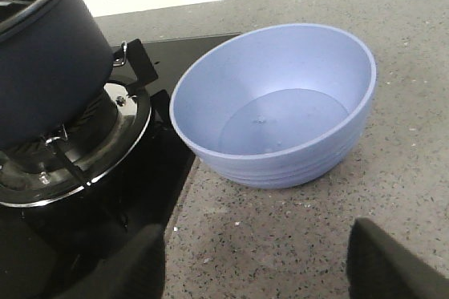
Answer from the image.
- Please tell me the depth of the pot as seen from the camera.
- 11.8 inches
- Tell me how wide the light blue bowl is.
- 5.6 inches
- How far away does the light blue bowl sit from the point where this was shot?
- 13.9 inches
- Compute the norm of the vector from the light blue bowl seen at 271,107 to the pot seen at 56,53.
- 6.9 inches
